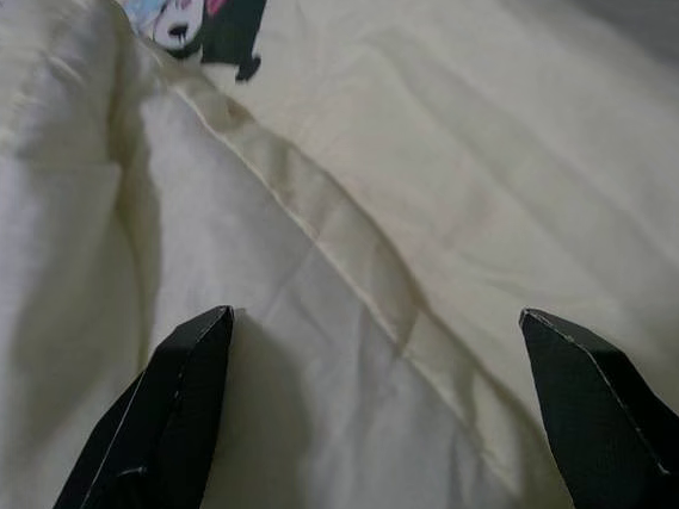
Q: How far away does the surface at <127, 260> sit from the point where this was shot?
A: 5.2 inches
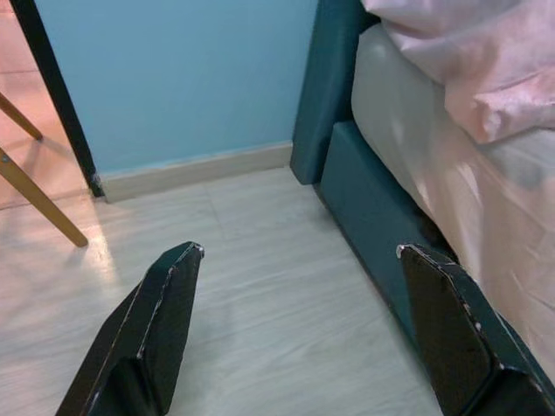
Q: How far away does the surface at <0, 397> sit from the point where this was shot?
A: 21.7 inches
